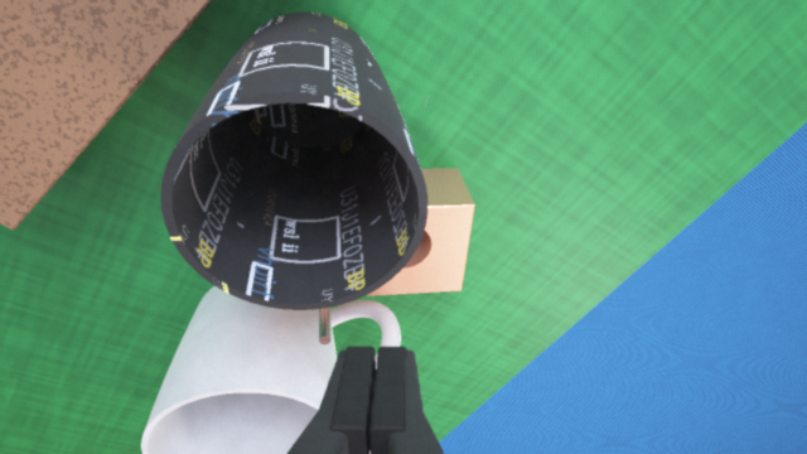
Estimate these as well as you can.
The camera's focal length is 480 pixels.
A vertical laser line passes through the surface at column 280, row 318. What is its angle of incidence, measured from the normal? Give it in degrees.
85
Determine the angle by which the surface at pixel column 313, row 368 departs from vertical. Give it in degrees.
3
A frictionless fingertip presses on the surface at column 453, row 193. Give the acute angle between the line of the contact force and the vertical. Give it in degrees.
90
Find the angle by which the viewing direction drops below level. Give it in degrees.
53
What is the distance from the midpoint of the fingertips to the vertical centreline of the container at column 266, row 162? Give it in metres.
0.037
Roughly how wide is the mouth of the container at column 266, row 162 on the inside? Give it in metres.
0.068
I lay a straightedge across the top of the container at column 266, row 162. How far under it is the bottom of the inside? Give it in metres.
0.105
